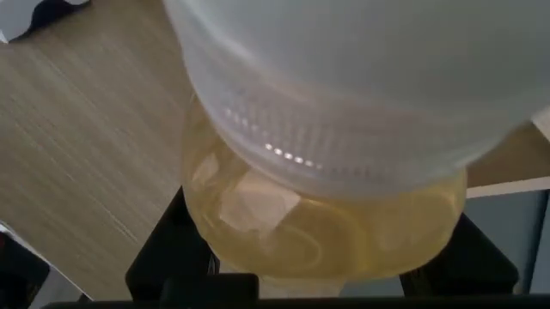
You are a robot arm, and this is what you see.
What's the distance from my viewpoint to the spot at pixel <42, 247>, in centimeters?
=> Roughly 27.0cm from the viewpoint.
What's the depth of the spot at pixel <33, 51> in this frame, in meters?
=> Maybe 0.312m.
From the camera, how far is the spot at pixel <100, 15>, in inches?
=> About 13.9in from the camera.
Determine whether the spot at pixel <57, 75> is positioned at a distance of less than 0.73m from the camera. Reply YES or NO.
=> YES
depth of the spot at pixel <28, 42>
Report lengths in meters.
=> I'd estimate 0.312m.
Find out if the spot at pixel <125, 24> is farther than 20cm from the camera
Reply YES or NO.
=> YES
